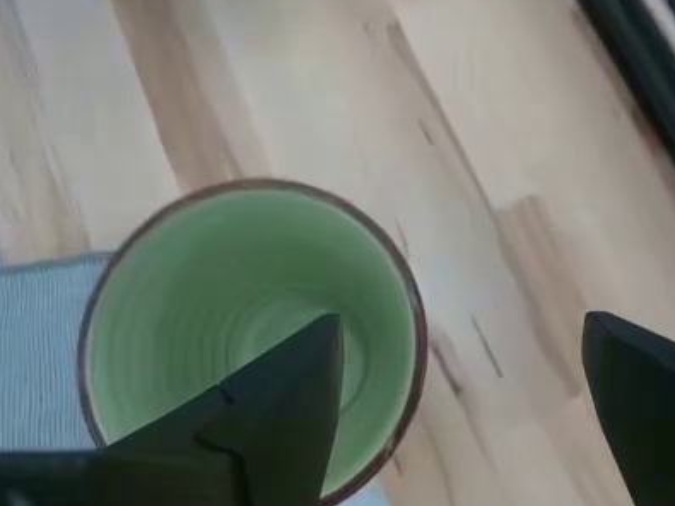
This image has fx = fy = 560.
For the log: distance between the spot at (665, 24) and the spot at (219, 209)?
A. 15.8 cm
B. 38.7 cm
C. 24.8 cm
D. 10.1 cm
C
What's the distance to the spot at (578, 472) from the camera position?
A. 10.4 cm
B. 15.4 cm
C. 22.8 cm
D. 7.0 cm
C
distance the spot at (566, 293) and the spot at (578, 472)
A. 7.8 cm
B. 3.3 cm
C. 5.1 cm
A
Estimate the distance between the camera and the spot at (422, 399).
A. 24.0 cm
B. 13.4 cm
A
